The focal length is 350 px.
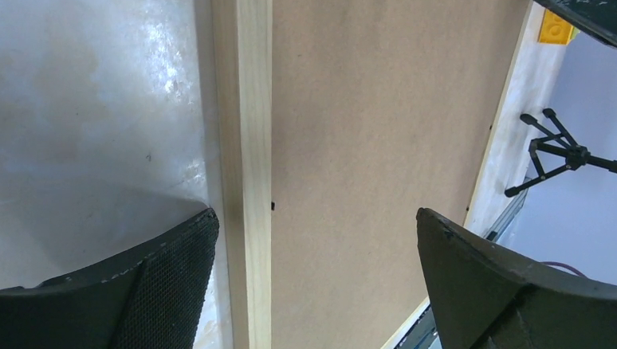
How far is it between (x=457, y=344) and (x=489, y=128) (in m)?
0.339

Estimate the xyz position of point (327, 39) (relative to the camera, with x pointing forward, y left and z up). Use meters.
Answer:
(0.155, -0.009, 0.061)

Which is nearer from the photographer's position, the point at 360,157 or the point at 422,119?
the point at 360,157

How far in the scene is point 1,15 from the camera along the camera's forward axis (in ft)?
0.279

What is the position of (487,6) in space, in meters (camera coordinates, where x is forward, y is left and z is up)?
(0.276, -0.147, 0.138)

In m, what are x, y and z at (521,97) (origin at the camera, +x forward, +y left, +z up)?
(0.464, -0.295, 0.106)

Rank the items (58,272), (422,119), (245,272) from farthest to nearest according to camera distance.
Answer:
(422,119)
(245,272)
(58,272)

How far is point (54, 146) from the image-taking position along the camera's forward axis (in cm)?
10.2

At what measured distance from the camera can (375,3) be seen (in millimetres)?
171

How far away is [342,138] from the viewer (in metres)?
0.189

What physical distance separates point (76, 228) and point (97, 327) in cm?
6.0

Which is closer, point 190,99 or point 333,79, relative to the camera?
point 190,99

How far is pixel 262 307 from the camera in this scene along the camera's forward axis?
181 millimetres

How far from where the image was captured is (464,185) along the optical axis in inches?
15.21

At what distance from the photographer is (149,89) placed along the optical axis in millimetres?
115

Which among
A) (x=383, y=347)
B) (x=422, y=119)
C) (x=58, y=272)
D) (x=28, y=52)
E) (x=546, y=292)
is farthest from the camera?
(x=383, y=347)

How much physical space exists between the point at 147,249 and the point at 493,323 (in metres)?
0.094

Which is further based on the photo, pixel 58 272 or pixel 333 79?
pixel 333 79

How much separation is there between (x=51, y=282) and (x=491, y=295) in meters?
0.102

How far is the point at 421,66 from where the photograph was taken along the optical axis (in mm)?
224

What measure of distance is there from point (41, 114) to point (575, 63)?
2.635ft

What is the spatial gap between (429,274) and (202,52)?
11.7 cm

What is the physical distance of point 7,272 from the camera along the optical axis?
10.5 centimetres
